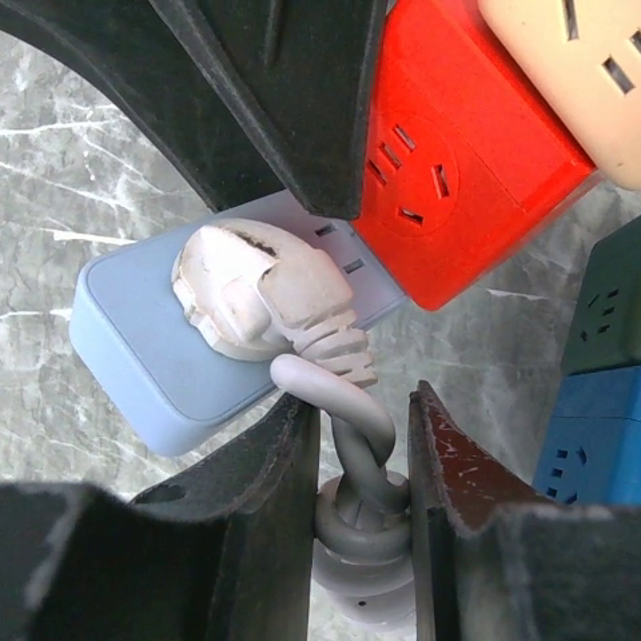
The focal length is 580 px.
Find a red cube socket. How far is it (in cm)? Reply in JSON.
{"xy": [481, 167], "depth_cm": 12.5}
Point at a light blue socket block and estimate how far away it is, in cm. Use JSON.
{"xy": [178, 387], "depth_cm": 12.0}
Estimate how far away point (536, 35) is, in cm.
10.7
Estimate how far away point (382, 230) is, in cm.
15.3
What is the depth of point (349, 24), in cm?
12.8
